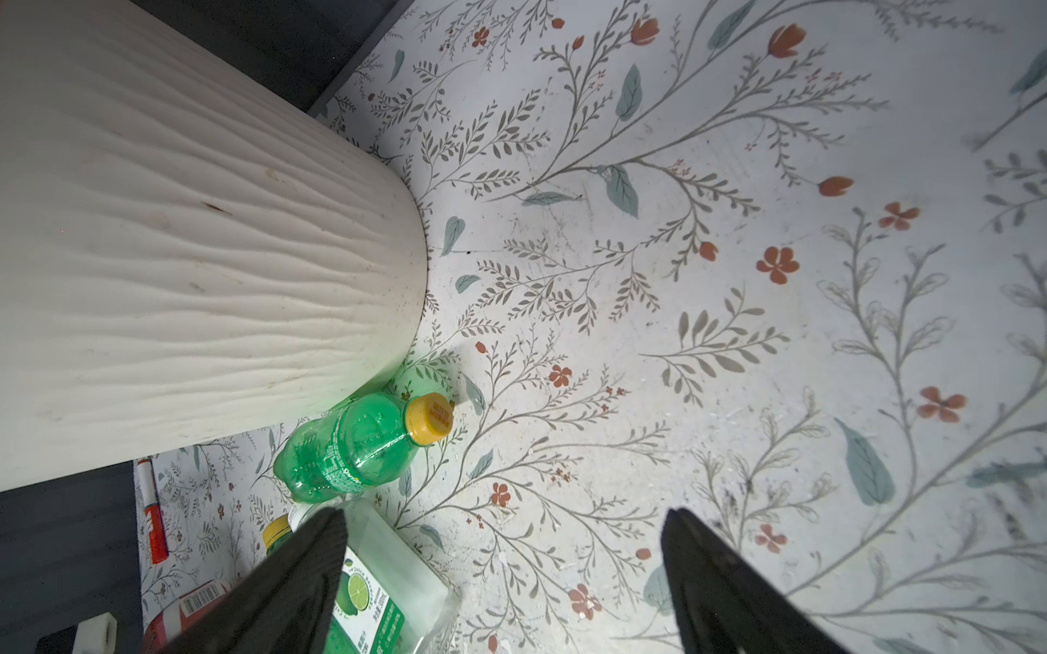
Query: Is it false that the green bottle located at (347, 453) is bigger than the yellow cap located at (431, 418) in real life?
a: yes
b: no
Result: b
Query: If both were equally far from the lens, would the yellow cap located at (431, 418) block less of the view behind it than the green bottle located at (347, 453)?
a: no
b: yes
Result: b
